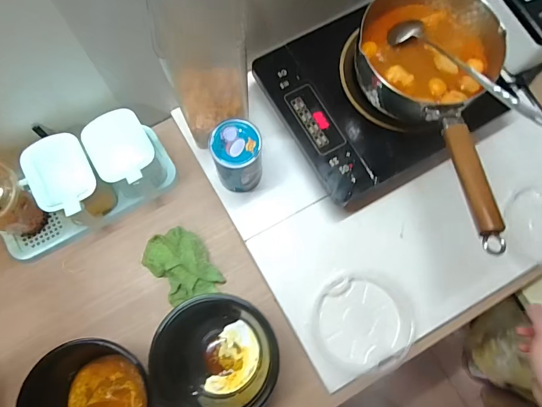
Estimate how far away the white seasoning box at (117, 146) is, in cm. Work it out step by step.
Edge pixels: (109, 111), (147, 194)
Actual size: about 13.9 cm
Apparent size = sqrt((147 - 109)^2 + (194 - 111)^2) = 91 px
Focal length: about 380 px
Distance from the camera = focal length * actual size / apparent size = 380 * 13.9 / 91 = 58.0 cm
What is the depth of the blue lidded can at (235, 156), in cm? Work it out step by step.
Edge pixels: (235, 119), (235, 192)
Actual size: about 11.1 cm
Apparent size = 192 - 119 = 73 px
Distance from the camera = focal length * actual size / apparent size = 380 * 11.1 / 73 = 57.8 cm
